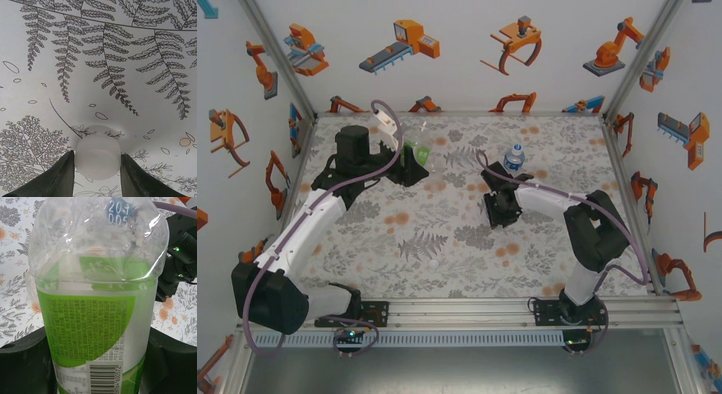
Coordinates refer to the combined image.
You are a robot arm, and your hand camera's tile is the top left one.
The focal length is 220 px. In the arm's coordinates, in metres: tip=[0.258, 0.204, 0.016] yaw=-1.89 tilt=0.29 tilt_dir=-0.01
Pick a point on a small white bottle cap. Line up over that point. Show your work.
Small white bottle cap: at (98, 156)
Spot straight below the gripper: (97, 157)
Gap right in the picture ≈ 0.000 m
Gap up in the picture ≈ 0.005 m
Picture right, in the arm's axes = (cos(yaw), sin(yaw)) = (cos(-1.89), sin(-1.89)) = (-0.314, -0.949)
Picture up, in the arm's axes = (-sin(yaw), cos(yaw)) = (0.949, -0.314)
Move = gap right · picture right + gap up · picture up = 0.000 · (-0.314, -0.949) + 0.005 · (0.949, -0.314) = (0.005, -0.002) m
Goal = tip + move = (0.258, 0.204) + (0.005, -0.002) = (0.263, 0.202) m
Distance to move = √(0.005² + (-0.002)²) = 0.005 m
Lined up before the move (within 0.02 m)? 0.005 < 0.02, so yes
